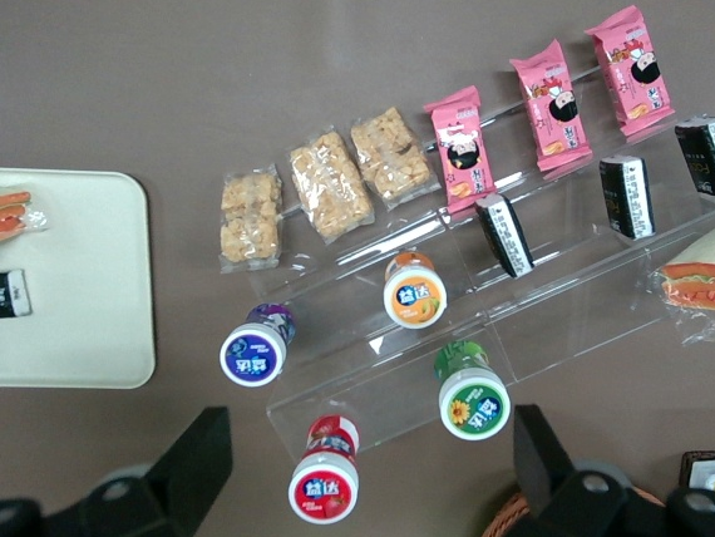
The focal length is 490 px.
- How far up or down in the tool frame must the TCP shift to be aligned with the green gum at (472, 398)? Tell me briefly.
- The gripper should go 0.093 metres down.
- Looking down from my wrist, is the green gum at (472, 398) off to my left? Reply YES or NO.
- NO.
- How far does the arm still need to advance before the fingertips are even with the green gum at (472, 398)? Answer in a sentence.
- Depth-wise, along the approach, the green gum at (472, 398) lies in front of the fingers by 0.208 metres.
